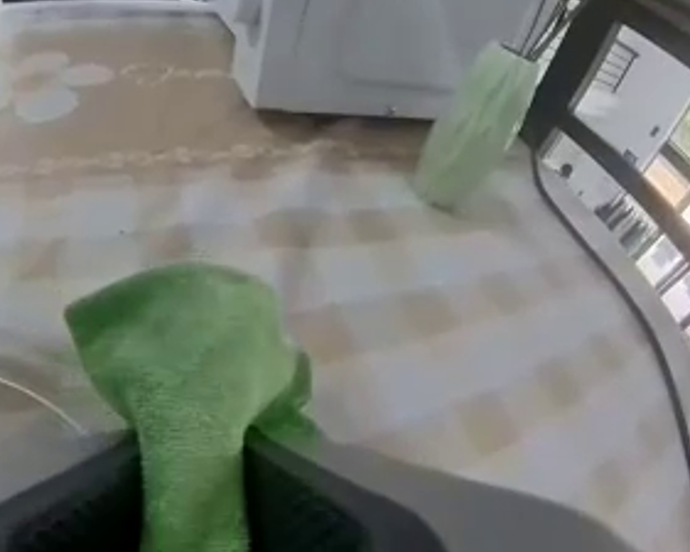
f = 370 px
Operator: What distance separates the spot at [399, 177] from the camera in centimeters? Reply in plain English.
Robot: As far as I can tell, the spot at [399, 177] is 31.7 cm from the camera.
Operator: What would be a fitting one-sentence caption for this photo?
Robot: A gripper holds a green cloth over a table with a checked covering.
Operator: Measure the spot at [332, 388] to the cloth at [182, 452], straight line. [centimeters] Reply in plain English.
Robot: In the real scene, the spot at [332, 388] and the cloth at [182, 452] are separated by 9.8 cm, point to point.
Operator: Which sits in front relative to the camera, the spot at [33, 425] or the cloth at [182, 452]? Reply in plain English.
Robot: Between the spot at [33, 425] and the cloth at [182, 452], the one that comes first in depth is the cloth at [182, 452].
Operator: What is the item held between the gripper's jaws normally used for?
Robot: Wiping and cleaning surfaces
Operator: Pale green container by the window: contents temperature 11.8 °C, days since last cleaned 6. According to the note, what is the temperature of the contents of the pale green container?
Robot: 11.8 °C
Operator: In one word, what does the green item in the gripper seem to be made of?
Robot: Fabric
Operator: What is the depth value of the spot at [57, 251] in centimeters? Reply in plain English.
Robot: The scene depth at the spot at [57, 251] is 16.0 cm.
